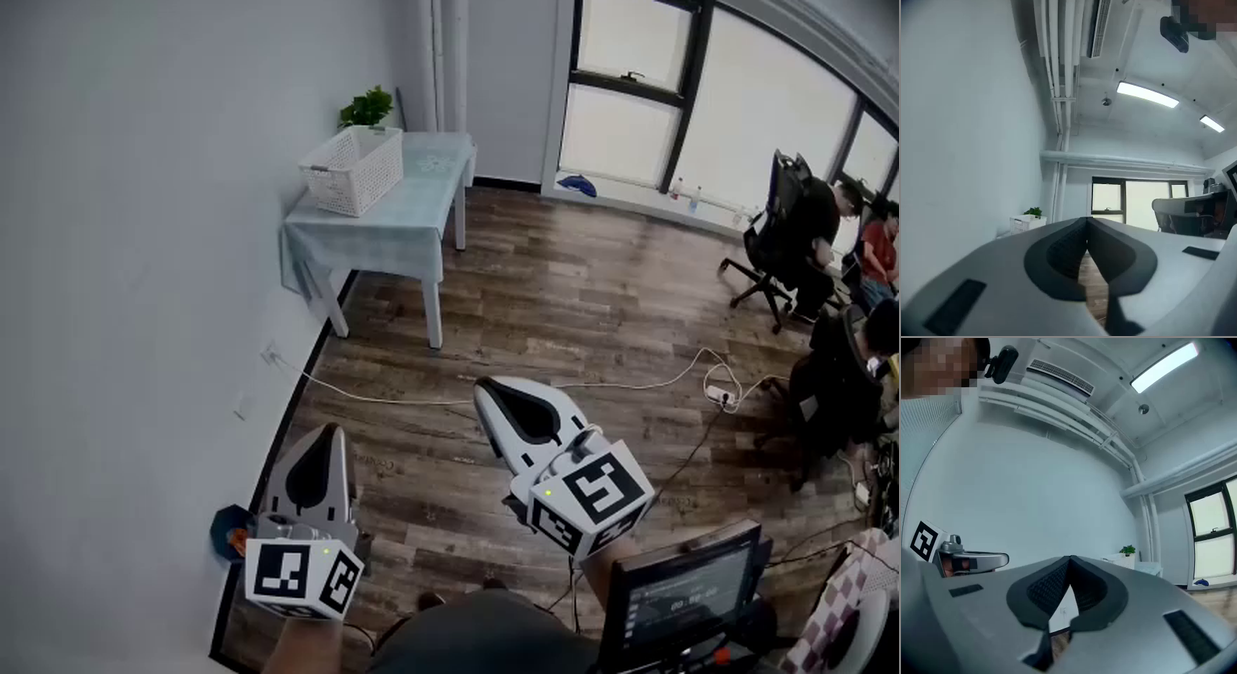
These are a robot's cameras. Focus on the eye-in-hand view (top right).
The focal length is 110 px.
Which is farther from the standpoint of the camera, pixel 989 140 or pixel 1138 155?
pixel 1138 155

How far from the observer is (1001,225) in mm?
1032

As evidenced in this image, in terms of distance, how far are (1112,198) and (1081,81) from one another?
9.189ft

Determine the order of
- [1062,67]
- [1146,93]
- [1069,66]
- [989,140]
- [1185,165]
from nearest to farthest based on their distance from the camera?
[989,140] → [1069,66] → [1146,93] → [1062,67] → [1185,165]

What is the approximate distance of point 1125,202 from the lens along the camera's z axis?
2530 millimetres

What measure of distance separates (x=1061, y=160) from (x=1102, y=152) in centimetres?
101.6

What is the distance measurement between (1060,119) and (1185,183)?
14.887 feet

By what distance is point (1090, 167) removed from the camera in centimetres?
257.6

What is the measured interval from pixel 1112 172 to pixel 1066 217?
1.545 metres

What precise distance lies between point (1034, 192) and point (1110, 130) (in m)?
2.436

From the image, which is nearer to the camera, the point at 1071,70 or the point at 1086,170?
the point at 1071,70

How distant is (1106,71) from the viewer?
5.101ft

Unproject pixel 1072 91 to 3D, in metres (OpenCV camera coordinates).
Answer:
(0.027, -1.375, 1.692)

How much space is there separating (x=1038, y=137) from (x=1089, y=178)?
4.741 ft

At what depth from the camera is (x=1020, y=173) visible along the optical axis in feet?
4.903

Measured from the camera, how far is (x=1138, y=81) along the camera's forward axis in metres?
1.554

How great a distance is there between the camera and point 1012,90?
0.976m

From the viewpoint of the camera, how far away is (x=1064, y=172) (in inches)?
93.23

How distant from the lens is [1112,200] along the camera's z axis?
8.628 ft

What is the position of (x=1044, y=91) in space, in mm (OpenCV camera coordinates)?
(-521, -1485, 1870)

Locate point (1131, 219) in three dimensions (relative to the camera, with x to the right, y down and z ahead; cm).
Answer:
(161.5, 140.4, 242.8)

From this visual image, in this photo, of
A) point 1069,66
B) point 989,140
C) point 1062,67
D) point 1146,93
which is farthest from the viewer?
point 1062,67

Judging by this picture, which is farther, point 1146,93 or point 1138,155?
point 1138,155
